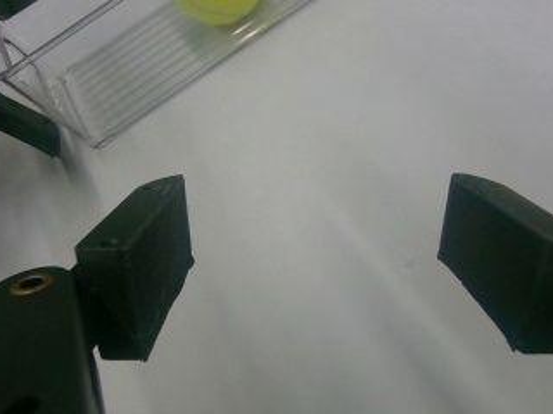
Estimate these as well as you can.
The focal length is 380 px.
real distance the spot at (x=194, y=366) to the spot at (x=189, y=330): 0.02 meters.
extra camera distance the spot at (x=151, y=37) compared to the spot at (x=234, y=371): 0.12 meters.
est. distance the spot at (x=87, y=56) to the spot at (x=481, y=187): 0.32 meters.
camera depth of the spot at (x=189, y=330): 0.19 meters.
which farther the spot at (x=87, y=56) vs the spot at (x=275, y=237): The spot at (x=87, y=56).
